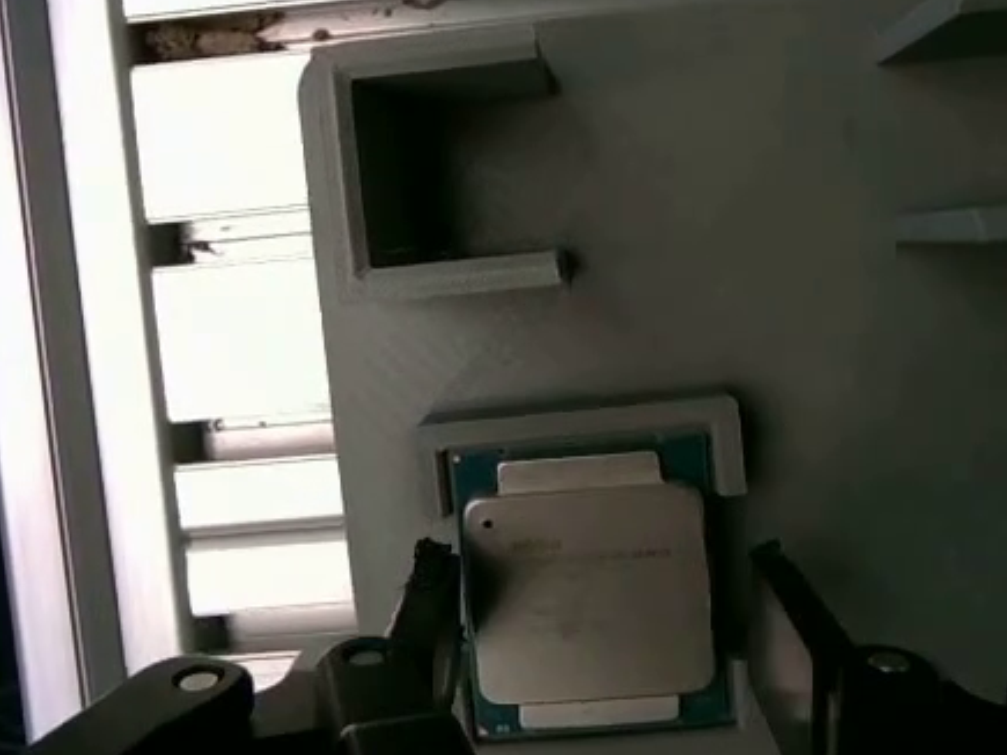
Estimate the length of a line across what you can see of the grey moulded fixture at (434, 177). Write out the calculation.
True span ≈ 3.8 cm
Edges: (422, 39), (445, 295)
Span in pixels = √((445 − 422)² + (295 − 39)²) = 257 px
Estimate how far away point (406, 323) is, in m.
0.173
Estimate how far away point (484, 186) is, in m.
0.172
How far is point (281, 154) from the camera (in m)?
0.179
